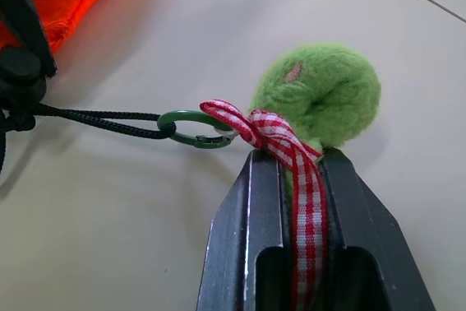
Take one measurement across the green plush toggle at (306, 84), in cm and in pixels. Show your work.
Real size ~ 3.3 cm
Edge pixels: (271, 65), (372, 120)
Size in the image = sqrt((372 - 271)**2 + (120 - 65)**2) = 115 px
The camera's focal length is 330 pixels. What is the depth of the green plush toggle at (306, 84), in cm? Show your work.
Depth = focal length * real size / size in the image = 330 * 3.3 / 115 = 9.5 cm
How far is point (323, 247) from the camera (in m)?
0.062
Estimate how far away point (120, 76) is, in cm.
12.0
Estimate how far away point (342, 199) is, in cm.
6.5
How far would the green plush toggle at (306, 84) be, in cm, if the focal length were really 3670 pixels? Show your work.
Depth = focal length * real size / size in the image = 3670 * 3.3 / 115 = 105.3 cm
